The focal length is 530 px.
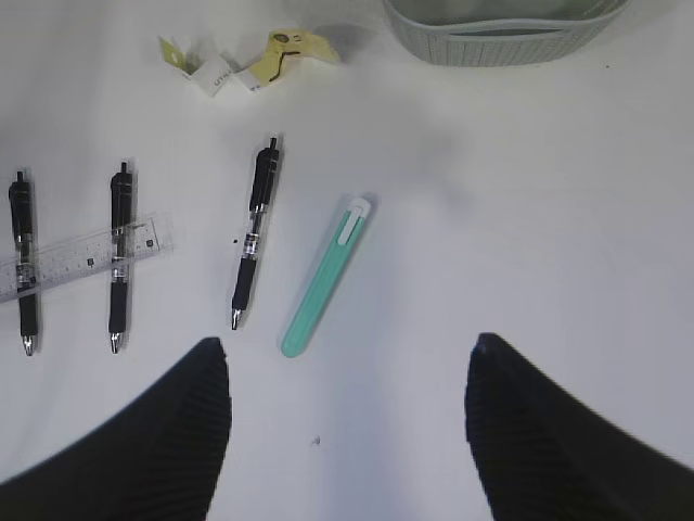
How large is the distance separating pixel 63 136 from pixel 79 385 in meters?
0.200

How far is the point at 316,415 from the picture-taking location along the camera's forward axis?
0.390 meters

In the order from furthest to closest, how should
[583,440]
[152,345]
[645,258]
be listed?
[152,345] > [645,258] > [583,440]

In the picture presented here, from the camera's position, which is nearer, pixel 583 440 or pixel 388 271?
pixel 583 440

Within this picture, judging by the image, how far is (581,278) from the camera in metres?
0.367

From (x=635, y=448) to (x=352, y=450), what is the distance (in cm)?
33.5

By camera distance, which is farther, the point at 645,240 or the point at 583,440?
the point at 645,240

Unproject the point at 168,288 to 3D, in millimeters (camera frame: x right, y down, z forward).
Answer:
(-140, 37, 414)

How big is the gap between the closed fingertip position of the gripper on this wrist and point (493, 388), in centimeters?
3.6

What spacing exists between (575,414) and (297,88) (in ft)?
1.191

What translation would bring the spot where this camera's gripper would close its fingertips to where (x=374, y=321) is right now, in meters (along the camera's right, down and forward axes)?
(0.020, 0.034, 0.266)

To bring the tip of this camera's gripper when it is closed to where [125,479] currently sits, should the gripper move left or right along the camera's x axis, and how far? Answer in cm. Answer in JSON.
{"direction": "left", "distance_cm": 2.7}

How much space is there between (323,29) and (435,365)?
10.40 inches

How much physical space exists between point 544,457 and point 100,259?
402 millimetres

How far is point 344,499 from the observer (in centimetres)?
38.3

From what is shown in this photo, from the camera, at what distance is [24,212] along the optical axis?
1.403 ft

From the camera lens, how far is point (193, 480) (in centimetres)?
9.6

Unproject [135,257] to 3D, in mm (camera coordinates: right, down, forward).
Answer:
(-166, 14, 415)

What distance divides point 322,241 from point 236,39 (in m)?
0.173

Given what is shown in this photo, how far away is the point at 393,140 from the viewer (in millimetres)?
395

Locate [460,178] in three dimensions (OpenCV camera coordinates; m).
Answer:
(0.081, -0.045, 0.385)

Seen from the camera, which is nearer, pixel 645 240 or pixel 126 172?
pixel 645 240

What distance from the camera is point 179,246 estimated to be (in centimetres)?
41.5

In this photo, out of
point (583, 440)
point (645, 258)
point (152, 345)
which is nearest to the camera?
point (583, 440)

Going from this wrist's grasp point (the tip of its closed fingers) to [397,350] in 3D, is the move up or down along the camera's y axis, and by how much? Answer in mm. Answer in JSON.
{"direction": "down", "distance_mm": 54}

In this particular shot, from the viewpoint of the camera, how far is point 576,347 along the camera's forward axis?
1.196 feet

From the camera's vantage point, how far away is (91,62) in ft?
1.432
